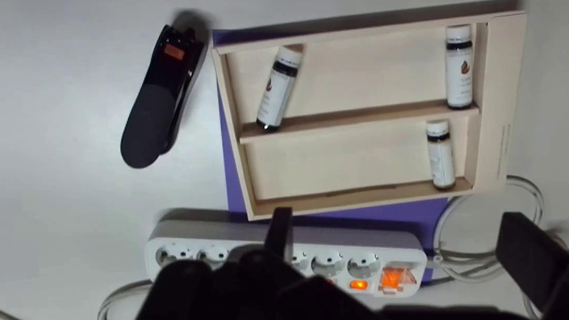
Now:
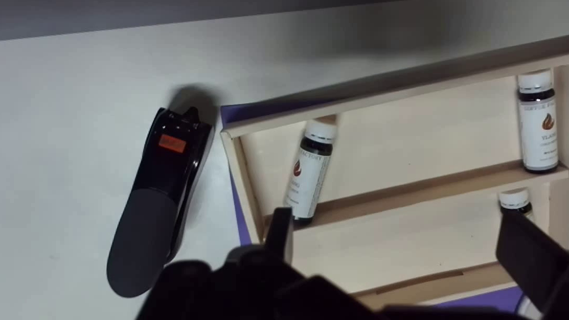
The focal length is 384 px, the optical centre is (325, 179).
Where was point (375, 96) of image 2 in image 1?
[333, 33]
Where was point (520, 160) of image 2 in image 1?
[445, 98]
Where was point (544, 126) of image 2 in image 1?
[462, 71]
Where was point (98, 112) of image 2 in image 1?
[115, 24]
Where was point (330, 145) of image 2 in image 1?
[296, 69]
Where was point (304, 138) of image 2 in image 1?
[275, 61]
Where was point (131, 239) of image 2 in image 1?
[140, 122]
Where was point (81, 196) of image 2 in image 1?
[98, 92]
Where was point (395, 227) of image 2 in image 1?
[344, 143]
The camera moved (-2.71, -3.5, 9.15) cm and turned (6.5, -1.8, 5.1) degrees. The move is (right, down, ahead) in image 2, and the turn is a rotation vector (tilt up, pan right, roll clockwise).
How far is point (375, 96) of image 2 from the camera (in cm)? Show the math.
In image 1: (333, 33)
Lens distortion: small
Corrected for the turn = (333, 33) rotated by (-6.5, 1.8, -5.1) degrees = (334, 80)
Disparity in x = 334 - 375 = -41 px
Pixels from centre = 334 - 325 = 9 px
Depth = (focal length * move right - pixels from centre * move ahead) / disparity = (384 * (-2.71) - 9 * 9.15) / (-41) = (-1040.64 - 82.35) / (-41) = -1122.99 / (-41) = 27.4 cm
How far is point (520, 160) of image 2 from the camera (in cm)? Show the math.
In image 1: (445, 98)
Lens distortion: small
Corrected for the turn = (445, 98) rotated by (-6.5, 1.8, -5.1) degrees = (450, 131)
Disparity in x = 450 - 520 = -70 px
Pixels from centre = 450 - 325 = 125 px
Depth = (focal length * move right - pixels from centre * move ahead) / disparity = (384 * (-2.71) - 125 * 9.15) / (-70) = (-1040.64 - 1143.75) / (-70) = -2184.39 / (-70) = 31.2 cm
